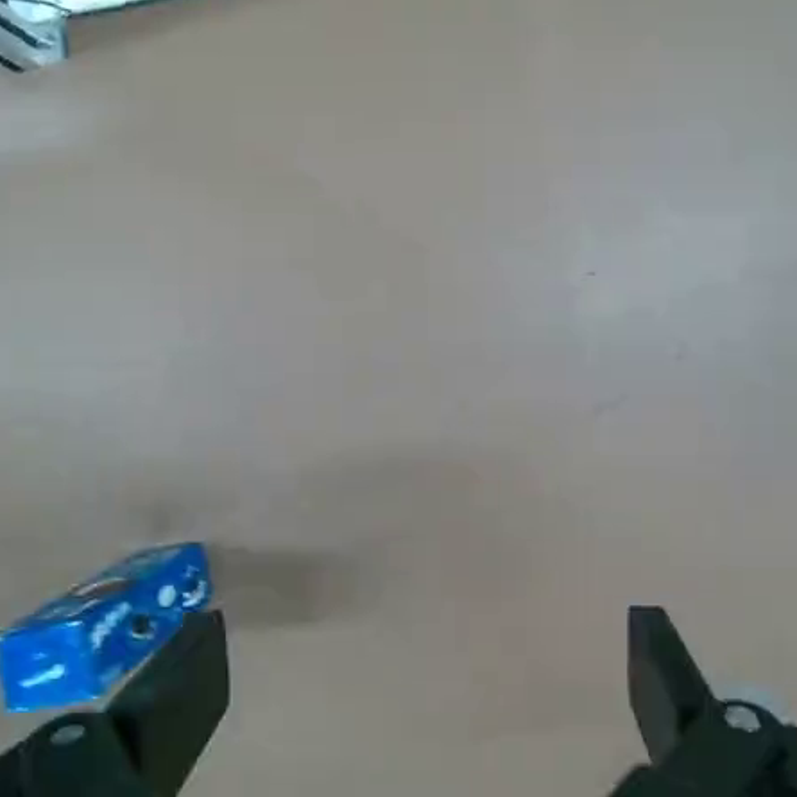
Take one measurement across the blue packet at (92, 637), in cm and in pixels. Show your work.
Actual size ≈ 17.8 cm
Endpoints: (3, 690), (208, 570)
Size in pixels = √((208 - 3)² + (690 - 570)²) = 238 px
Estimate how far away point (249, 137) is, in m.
0.601
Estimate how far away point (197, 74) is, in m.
0.603
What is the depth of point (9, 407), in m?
0.622
